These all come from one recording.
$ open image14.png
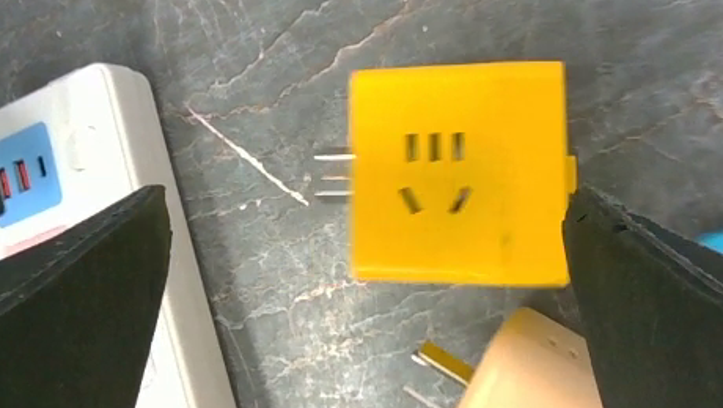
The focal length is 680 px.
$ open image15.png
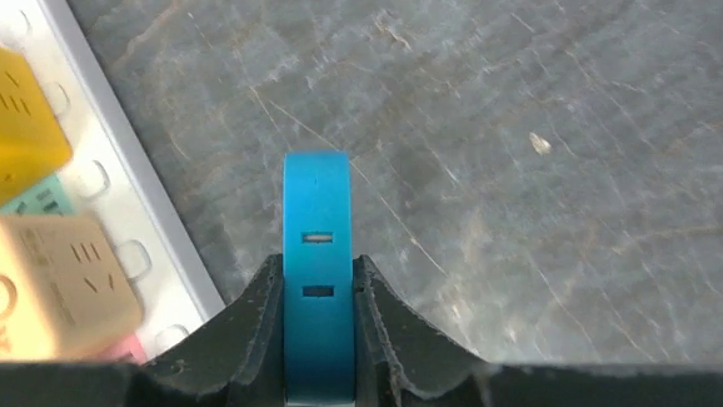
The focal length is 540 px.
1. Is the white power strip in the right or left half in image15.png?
Left
